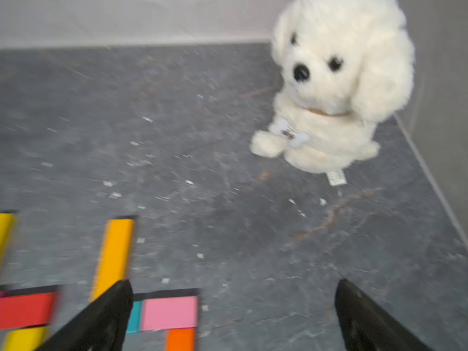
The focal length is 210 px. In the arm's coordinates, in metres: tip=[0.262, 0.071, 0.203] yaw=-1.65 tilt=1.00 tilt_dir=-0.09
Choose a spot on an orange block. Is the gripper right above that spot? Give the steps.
Orange block: at (181, 337)
Spot straight below the gripper: (237, 300)
Error right in the picture ~ -0.062 m
Error up in the picture ~ -0.035 m
Picture right, in the arm's axes = (cos(yaw), sin(yaw)) = (cos(-1.65), sin(-1.65)) = (-0.079, -0.997)
Picture up, in the arm's axes = (-sin(yaw), cos(yaw)) = (0.997, -0.079)
Move = error right * picture right + error up * picture up = -0.062 * (-0.079, -0.997) + (-0.035) * (0.997, -0.079) = (-0.030, 0.065) m
Goal = tip + move = (0.262, 0.071) + (-0.030, 0.065) = (0.232, 0.136) m
Distance to move = sqrt((-0.030)**2 + 0.065**2) = 0.072 m
Lined up (within 0.02 m)? 0.072 >= 0.02, so no
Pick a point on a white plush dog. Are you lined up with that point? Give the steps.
White plush dog: at (343, 47)
Spot straight below the gripper: (237, 300)
Error right in the picture ~ 0.101 m
Error up in the picture ~ 0.202 m
Picture right, in the arm's axes = (cos(yaw), sin(yaw)) = (cos(-1.65), sin(-1.65)) = (-0.079, -0.997)
Picture up, in the arm's axes = (-sin(yaw), cos(yaw)) = (0.997, -0.079)
Move = error right * picture right + error up * picture up = 0.101 * (-0.079, -0.997) + 0.202 * (0.997, -0.079) = (0.193, -0.117) m
Goal = tip + move = (0.262, 0.071) + (0.193, -0.117) = (0.455, -0.046) m
Distance to move = sqrt(0.193**2 + (-0.117)**2) = 0.226 m
Lined up (within 0.02 m)? 0.226 >= 0.02, so no
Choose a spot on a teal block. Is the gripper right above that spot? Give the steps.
Teal block: at (135, 327)
Spot straight below the gripper: (237, 300)
Error right in the picture ~ -0.114 m
Error up in the picture ~ -0.026 m
Picture right, in the arm's axes = (cos(yaw), sin(yaw)) = (cos(-1.65), sin(-1.65)) = (-0.079, -0.997)
Picture up, in the arm's axes = (-sin(yaw), cos(yaw)) = (0.997, -0.079)
Move = error right * picture right + error up * picture up = -0.114 * (-0.079, -0.997) + (-0.026) * (0.997, -0.079) = (-0.017, 0.116) m
Goal = tip + move = (0.262, 0.071) + (-0.017, 0.116) = (0.245, 0.187) m
Distance to move = sqrt((-0.017)**2 + 0.116**2) = 0.117 m
Lined up (within 0.02 m)? 0.117 >= 0.02, so no
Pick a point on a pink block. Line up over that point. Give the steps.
Pink block: at (167, 313)
Spot straight below the gripper: (237, 300)
Error right in the picture ~ -0.081 m
Error up in the picture ~ -0.012 m
Picture right, in the arm's axes = (cos(yaw), sin(yaw)) = (cos(-1.65), sin(-1.65)) = (-0.079, -0.997)
Picture up, in the arm's axes = (-sin(yaw), cos(yaw)) = (0.997, -0.079)
Move = error right * picture right + error up * picture up = -0.081 * (-0.079, -0.997) + (-0.012) * (0.997, -0.079) = (-0.006, 0.082) m
Goal = tip + move = (0.262, 0.071) + (-0.006, 0.082) = (0.256, 0.153) m
Distance to move = sqrt((-0.006)**2 + 0.082**2) = 0.082 m
Lined up to begin with (within 0.02 m)? 0.082 >= 0.02, so no
